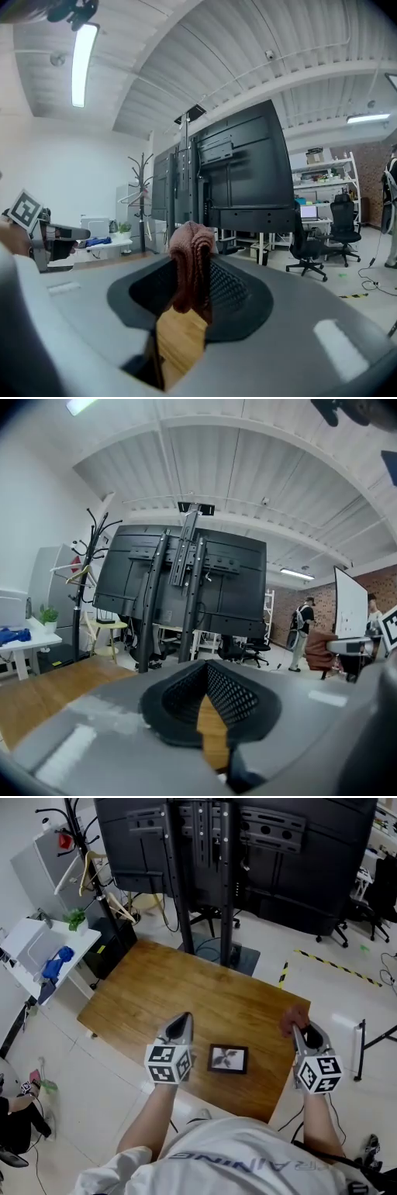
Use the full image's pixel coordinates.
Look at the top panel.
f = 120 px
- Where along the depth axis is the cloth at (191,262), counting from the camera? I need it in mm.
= 93
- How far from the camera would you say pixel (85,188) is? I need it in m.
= 1.563
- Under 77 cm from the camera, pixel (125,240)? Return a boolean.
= False
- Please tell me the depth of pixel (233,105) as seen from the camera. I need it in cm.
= 158.9
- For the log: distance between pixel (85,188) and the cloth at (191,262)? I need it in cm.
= 248.9
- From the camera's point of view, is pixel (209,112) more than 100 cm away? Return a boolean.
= True
